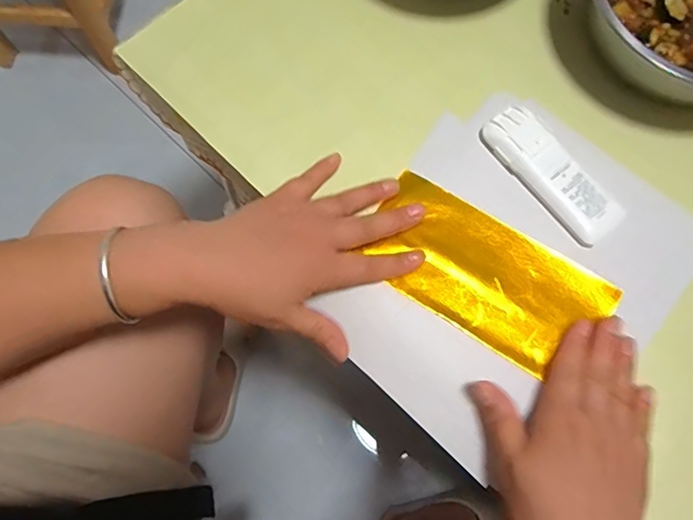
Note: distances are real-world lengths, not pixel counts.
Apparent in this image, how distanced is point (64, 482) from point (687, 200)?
0.56m

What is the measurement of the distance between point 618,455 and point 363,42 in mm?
388

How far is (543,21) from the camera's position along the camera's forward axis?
46.9cm

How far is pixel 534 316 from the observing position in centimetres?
37.7

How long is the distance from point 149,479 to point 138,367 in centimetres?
11.0

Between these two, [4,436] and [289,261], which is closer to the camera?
[289,261]

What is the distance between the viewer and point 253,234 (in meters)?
0.34

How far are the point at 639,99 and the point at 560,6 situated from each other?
112 millimetres

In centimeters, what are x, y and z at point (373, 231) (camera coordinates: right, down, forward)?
(2.0, -2.1, 37.6)

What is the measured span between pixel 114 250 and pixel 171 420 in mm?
205

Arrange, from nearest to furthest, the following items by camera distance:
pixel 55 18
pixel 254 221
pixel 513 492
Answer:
pixel 513 492 → pixel 254 221 → pixel 55 18

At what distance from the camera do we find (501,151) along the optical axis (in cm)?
41.0

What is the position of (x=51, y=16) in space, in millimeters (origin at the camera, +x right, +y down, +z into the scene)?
(-499, -413, 868)

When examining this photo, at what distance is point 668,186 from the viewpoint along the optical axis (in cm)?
44.1

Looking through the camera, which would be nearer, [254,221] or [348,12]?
[254,221]

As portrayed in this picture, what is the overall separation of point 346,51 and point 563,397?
34.2cm

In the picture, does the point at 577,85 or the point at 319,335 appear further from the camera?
the point at 577,85

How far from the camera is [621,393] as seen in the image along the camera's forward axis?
35.2 cm

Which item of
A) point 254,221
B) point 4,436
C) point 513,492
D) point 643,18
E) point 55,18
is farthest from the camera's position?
point 55,18

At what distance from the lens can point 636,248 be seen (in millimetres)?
393

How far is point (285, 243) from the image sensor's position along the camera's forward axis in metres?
0.35

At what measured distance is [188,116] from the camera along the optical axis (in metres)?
0.43

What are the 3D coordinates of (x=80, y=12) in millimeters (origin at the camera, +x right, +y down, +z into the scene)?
(-458, -427, 884)
